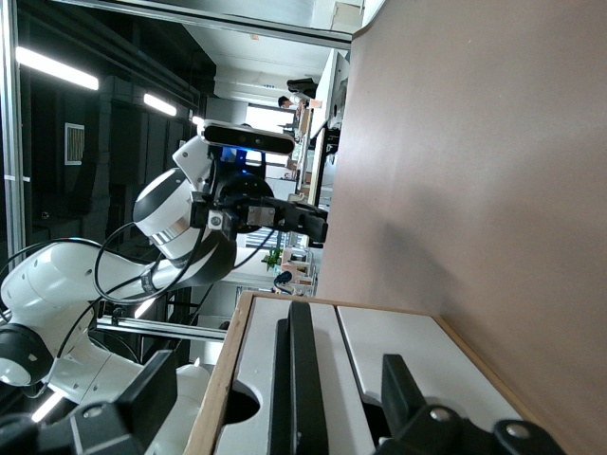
The point at (533,320) vs the handle at (296,380), which is nearer the lens? Answer in JSON.
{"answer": "handle at (296,380)"}

Depth to the point at (579,235), please. (Unit: inches) Roughly is fine. Answer in JSON.
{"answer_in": 9}

Where in the image do you see a can, and how far from the camera (in inches)? Answer in JSON.
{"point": null, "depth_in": null}

Does the camera see the point at (439,245) at a greater distance than the point at (309,209)? Answer in JSON.
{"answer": false}

